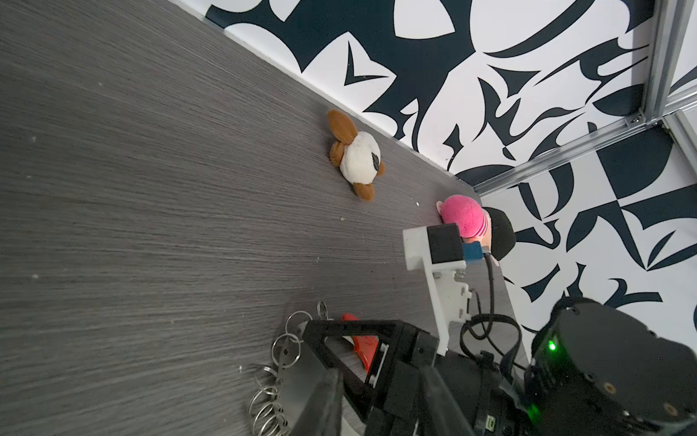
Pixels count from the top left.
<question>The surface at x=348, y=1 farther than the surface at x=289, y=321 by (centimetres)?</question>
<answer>8.1</answer>
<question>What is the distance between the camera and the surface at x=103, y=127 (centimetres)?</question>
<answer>21.1</answer>
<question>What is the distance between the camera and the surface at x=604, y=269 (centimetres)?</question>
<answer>64.7</answer>
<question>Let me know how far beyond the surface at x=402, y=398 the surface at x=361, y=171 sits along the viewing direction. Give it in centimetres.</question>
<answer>19.9</answer>
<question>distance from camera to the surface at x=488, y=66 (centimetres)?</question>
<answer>45.5</answer>
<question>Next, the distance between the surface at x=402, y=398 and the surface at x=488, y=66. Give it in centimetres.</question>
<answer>48.1</answer>
